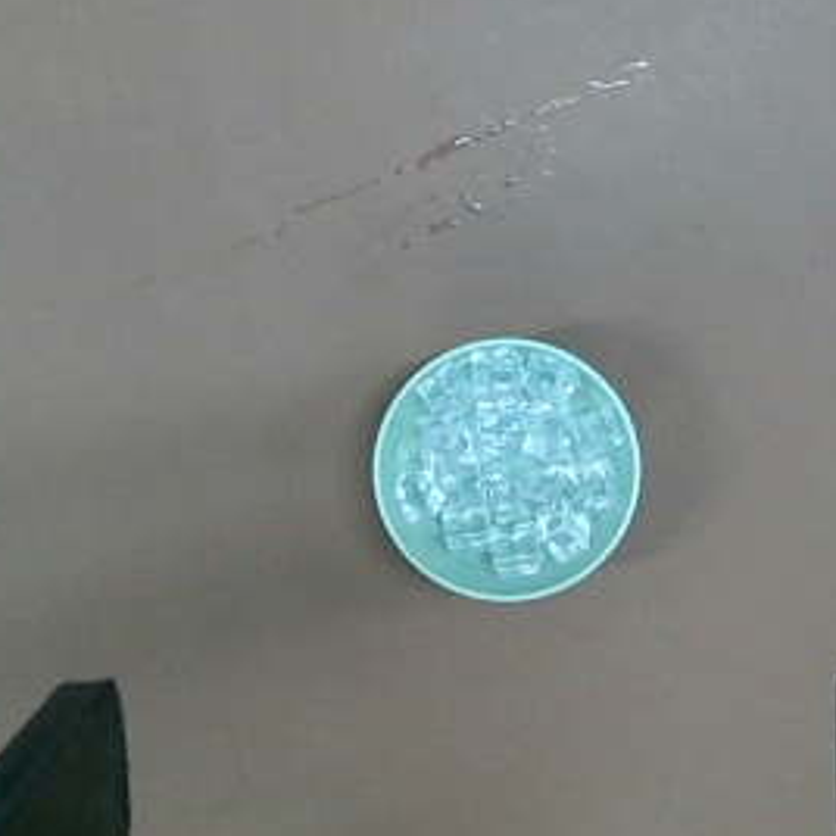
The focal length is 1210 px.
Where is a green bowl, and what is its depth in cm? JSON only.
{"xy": [469, 575], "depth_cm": 62.3}
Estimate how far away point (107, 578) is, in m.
0.659
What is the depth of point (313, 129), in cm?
64.6
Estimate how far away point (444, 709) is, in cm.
66.9
